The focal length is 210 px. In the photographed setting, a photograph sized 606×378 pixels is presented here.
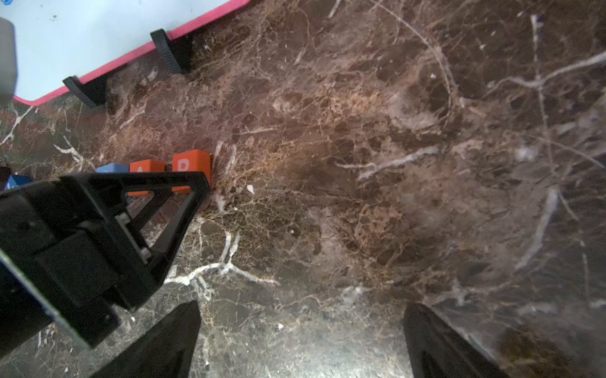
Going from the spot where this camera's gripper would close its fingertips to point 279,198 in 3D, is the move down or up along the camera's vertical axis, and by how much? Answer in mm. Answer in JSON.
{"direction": "up", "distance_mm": 47}

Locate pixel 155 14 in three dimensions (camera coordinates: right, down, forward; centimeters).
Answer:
(-12.3, -14.4, 18.1)

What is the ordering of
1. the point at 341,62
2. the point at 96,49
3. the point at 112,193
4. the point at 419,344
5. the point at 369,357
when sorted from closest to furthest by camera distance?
1. the point at 419,344
2. the point at 112,193
3. the point at 369,357
4. the point at 341,62
5. the point at 96,49

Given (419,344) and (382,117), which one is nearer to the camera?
(419,344)

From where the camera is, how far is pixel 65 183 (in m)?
0.095

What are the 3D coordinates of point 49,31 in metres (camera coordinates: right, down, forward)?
(-0.235, -0.143, 0.199)

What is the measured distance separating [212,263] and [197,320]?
8.5 cm

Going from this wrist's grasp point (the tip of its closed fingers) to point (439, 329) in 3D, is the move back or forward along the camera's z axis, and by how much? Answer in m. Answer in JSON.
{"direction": "back", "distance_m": 0.022}

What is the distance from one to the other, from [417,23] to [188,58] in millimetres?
199

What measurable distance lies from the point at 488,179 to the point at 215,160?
0.192 metres

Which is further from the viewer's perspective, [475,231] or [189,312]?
[475,231]

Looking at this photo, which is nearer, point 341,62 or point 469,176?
point 469,176

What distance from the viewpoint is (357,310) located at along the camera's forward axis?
133 millimetres

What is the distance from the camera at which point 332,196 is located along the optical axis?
146mm

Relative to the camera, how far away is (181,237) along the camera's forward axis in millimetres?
136

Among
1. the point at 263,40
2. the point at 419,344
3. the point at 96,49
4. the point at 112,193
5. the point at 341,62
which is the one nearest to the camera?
the point at 419,344

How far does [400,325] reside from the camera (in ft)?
0.405

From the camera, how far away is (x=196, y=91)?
20.4 centimetres

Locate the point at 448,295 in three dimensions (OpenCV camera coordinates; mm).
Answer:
(82, 52, 117)

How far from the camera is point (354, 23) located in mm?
154

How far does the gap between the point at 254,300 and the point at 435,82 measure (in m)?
0.184

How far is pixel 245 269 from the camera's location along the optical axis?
0.539 feet

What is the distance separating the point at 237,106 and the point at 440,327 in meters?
0.190

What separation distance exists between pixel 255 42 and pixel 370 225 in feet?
0.564

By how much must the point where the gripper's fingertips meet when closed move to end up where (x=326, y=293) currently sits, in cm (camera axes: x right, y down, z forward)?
(1.7, 1.1, 4.5)

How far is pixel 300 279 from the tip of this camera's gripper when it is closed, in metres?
0.053

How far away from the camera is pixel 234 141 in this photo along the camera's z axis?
0.182 m
